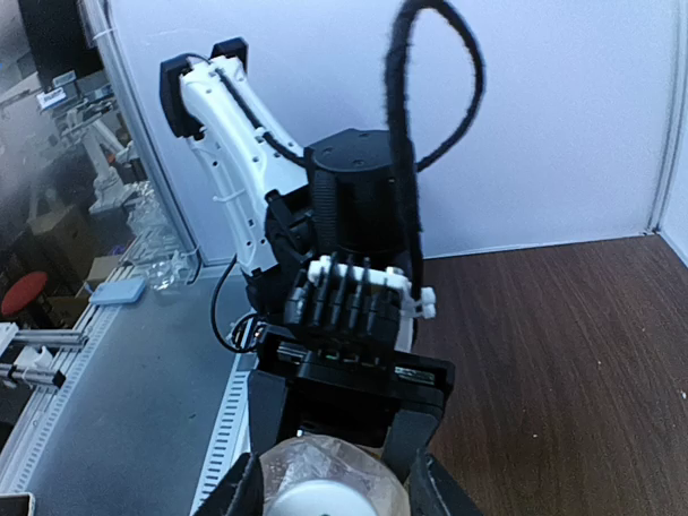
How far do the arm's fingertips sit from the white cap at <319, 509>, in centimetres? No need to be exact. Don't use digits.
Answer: one centimetre
